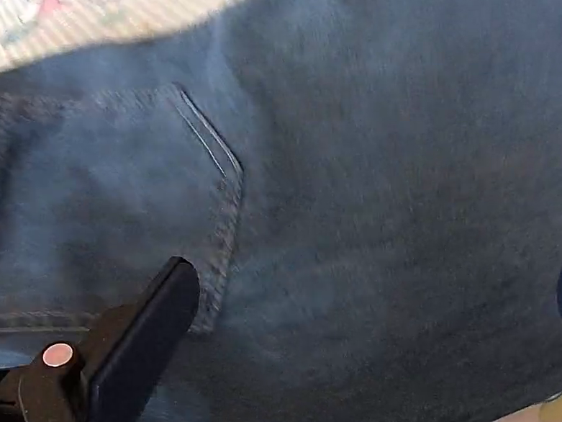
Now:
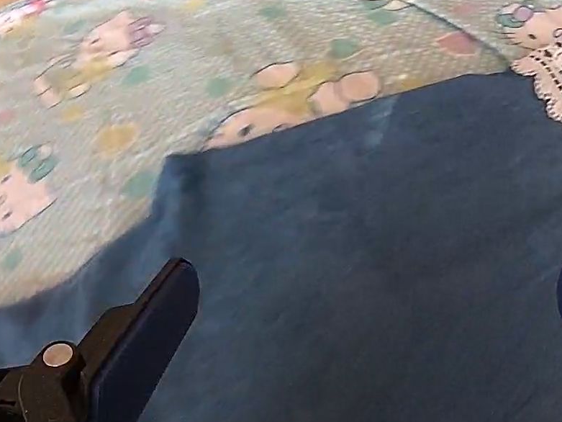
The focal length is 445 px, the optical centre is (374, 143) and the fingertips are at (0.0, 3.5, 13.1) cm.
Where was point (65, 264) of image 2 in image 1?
[187, 16]
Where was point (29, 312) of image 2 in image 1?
[135, 46]
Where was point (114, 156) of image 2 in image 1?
out of view
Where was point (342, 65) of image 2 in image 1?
out of view
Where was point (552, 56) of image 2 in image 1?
out of view
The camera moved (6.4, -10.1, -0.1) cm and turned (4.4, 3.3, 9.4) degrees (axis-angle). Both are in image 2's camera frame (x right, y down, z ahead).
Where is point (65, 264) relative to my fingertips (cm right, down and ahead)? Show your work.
In image 1: (187, 16)
Lens distortion: too large to triangulate
Estimated depth ≈ 20.5 cm
Right of the camera ≈ -18.0 cm
Down from the camera ≈ 7.1 cm
Offset = (right, down, depth) - fingertips = (-18.0, 7.1, 20.5) - (0.0, 3.5, 13.1) = (-18.0, 3.6, 7.4) cm
Is that point where the fingertips would close? no
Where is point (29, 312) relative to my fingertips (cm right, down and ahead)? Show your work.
In image 1: (135, 46)
Lens distortion: too large to triangulate
Estimated depth ≈ 17.2 cm
Right of the camera ≈ -18.6 cm
Down from the camera ≈ 9.1 cm
Offset = (right, down, depth) - fingertips = (-18.6, 9.1, 17.2) - (0.0, 3.5, 13.1) = (-18.6, 5.6, 4.1) cm
Is that point where the fingertips would close? no
